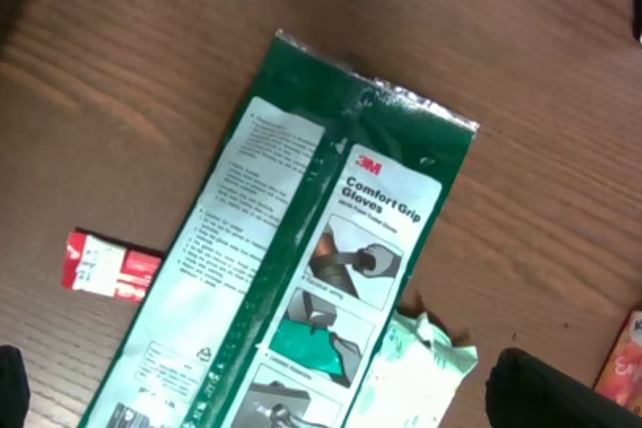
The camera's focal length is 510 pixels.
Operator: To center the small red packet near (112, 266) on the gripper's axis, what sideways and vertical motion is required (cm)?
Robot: left by 8.6 cm, down by 10.2 cm
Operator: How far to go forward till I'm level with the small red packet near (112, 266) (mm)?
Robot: 188 mm
